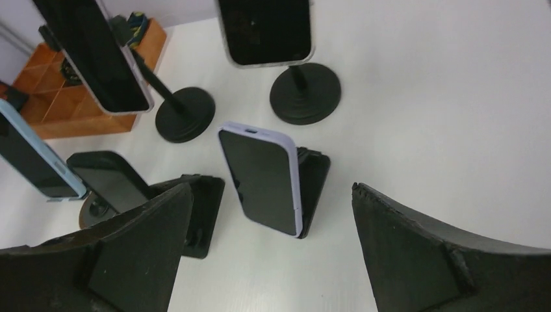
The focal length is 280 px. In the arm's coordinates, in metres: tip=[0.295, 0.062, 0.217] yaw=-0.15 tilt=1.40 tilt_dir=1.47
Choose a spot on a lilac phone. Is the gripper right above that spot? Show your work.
Lilac phone: at (263, 179)
Spot straight below the gripper: (324, 254)
Error right in the picture ≈ -0.037 m
Error up in the picture ≈ 0.054 m
Picture right, in the arm's axes = (cos(yaw), sin(yaw)) = (cos(-0.15), sin(-0.15)) = (0.989, -0.149)
Picture up, in the arm's axes = (-sin(yaw), cos(yaw)) = (0.149, 0.989)
Move = error right * picture right + error up * picture up = -0.037 * (0.989, -0.149) + 0.054 * (0.149, 0.989) = (-0.029, 0.059) m
Goal = tip + move = (0.295, 0.062) + (-0.029, 0.059) = (0.266, 0.121) m
Length of the move = sqrt((-0.029)^2 + 0.059^2) = 0.066 m
Lined up (within 0.02 m)? 0.066 >= 0.02, so no
